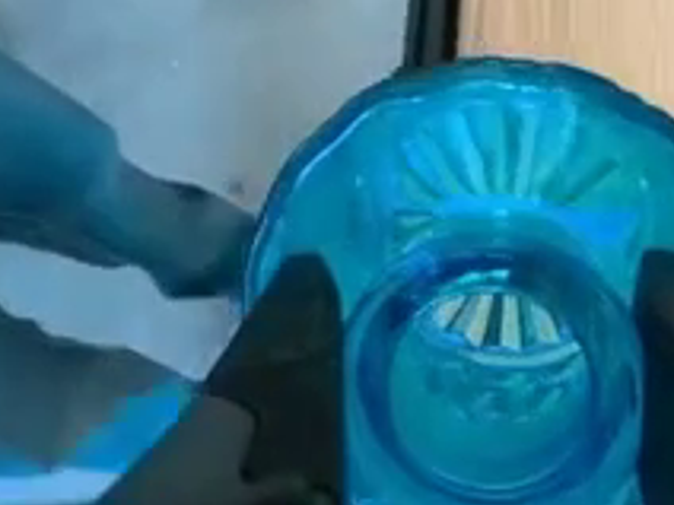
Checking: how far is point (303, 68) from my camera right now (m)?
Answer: ~1.527 meters
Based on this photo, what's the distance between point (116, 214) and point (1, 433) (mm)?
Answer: ~278 millimeters
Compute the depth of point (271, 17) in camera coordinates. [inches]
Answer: ~61.9 inches
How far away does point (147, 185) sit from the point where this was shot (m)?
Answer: ~1.142 meters
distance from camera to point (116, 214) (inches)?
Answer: ~42.7 inches
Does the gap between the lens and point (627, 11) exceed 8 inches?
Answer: yes
